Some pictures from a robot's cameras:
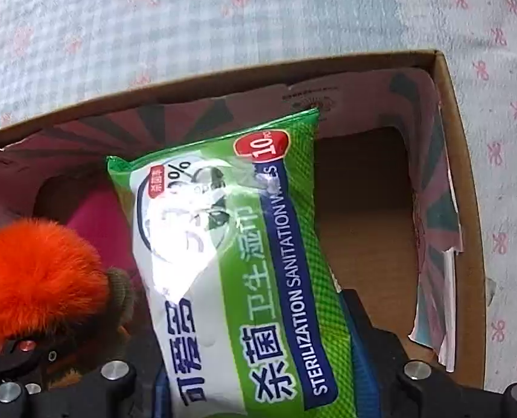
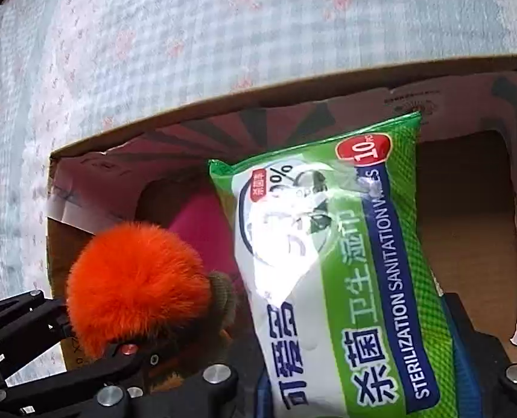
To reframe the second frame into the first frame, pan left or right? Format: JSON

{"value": "right"}

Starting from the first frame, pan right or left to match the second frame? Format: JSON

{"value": "left"}

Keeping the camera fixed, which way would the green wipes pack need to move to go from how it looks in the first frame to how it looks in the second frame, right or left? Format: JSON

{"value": "right"}

